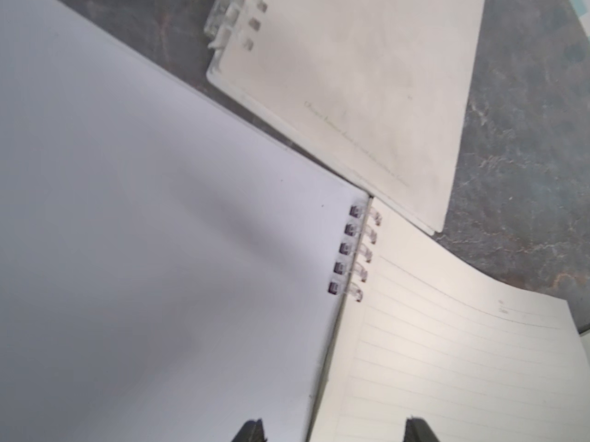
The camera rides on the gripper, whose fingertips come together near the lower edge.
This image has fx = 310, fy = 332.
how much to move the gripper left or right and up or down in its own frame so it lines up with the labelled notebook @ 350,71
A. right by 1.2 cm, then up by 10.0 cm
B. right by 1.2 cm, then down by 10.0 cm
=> A
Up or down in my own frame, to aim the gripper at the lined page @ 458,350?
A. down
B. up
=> A
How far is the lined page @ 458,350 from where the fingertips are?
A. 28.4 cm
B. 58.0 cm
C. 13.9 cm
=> C
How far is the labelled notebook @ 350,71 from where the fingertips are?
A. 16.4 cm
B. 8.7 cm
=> A
